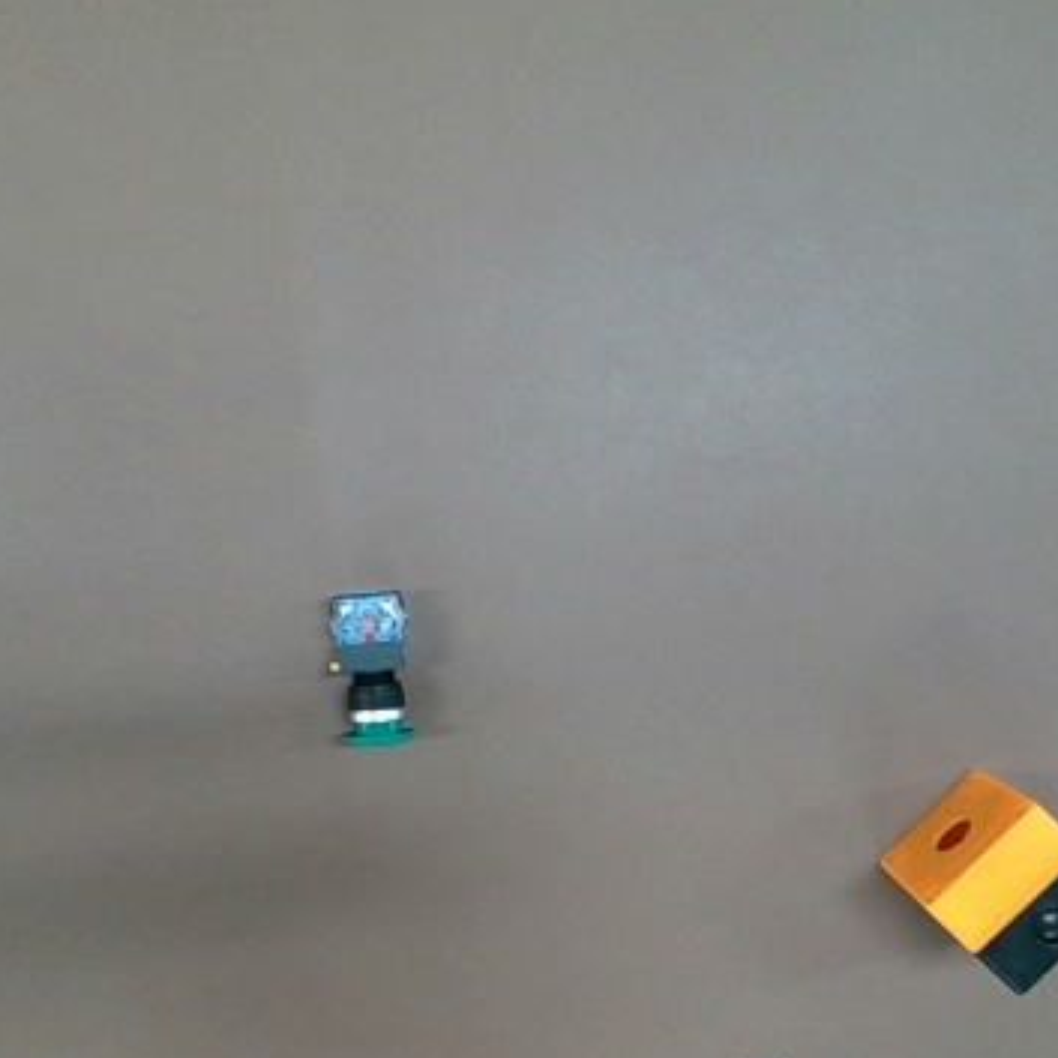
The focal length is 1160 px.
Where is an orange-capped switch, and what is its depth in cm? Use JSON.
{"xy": [990, 864], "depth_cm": 54.5}
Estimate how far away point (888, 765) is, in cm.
61.5
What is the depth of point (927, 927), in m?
0.628
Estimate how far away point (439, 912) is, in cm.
63.8
